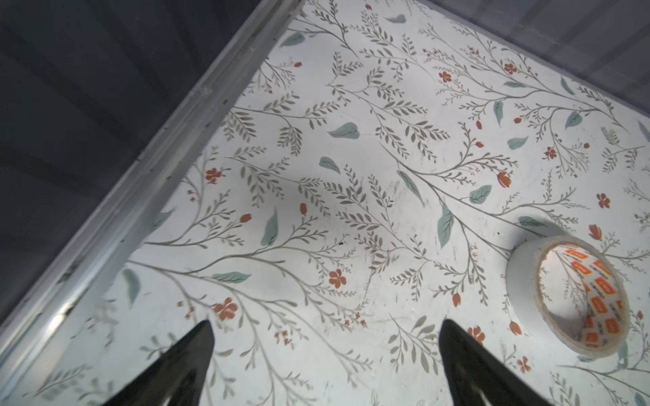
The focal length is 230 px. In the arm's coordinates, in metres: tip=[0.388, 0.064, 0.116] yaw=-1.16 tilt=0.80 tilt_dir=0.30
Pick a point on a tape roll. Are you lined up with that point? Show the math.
Tape roll: pixel (592, 336)
Where the gripper would land, going straight down: (310, 310)
Gap right in the picture ≈ 0.242 m
Gap up in the picture ≈ -0.023 m
Picture right, in the arm's axes = (cos(yaw), sin(yaw)) = (cos(-1.16), sin(-1.16)) = (0.399, -0.917)
Picture up, in the arm's axes = (-sin(yaw), cos(yaw)) = (0.917, 0.399)
Move = gap right · picture right + gap up · picture up = 0.242 · (0.399, -0.917) + (-0.023) · (0.917, 0.399) = (0.075, -0.231) m
Target = tip + move = (0.388, 0.064) + (0.075, -0.231) = (0.463, -0.167) m
Distance to move = √(0.075² + (-0.231)²) = 0.243 m
Lined up (within 0.02 m)? 0.243 ≥ 0.02, so no
